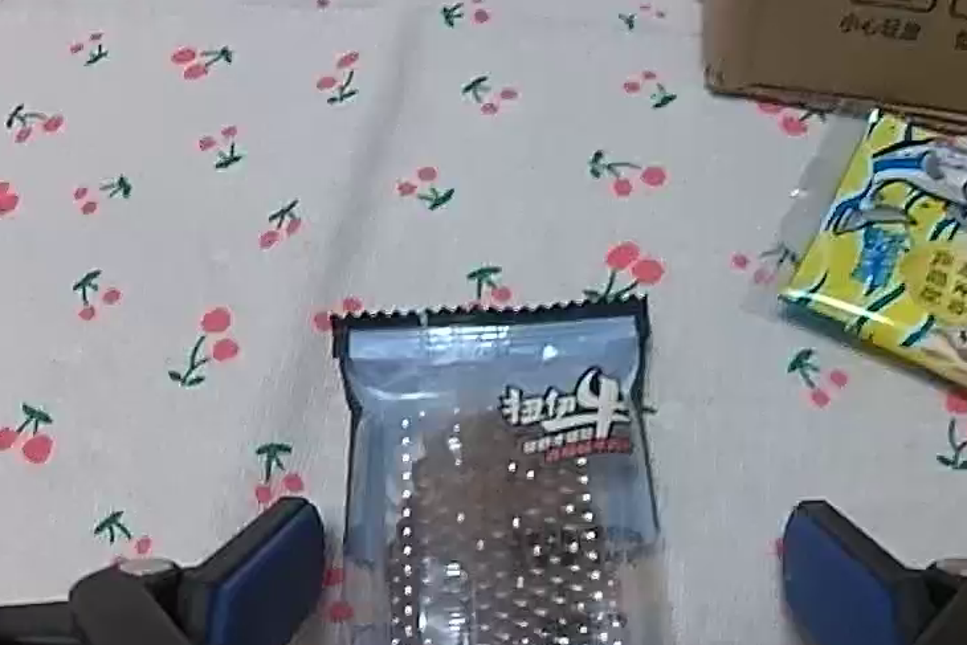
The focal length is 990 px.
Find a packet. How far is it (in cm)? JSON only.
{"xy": [502, 628], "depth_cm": 13.8}
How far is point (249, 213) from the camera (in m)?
0.210
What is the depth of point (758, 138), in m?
0.231
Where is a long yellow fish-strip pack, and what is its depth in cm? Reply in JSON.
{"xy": [966, 269], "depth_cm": 19.5}
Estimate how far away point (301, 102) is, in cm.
23.2
